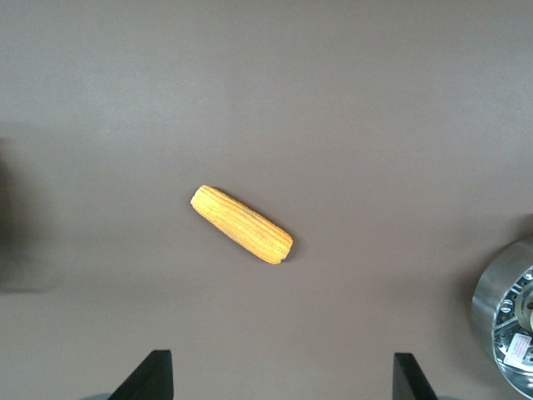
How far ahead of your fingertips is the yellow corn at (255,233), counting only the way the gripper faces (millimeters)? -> 363 mm
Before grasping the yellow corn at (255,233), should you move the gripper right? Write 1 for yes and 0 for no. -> 0
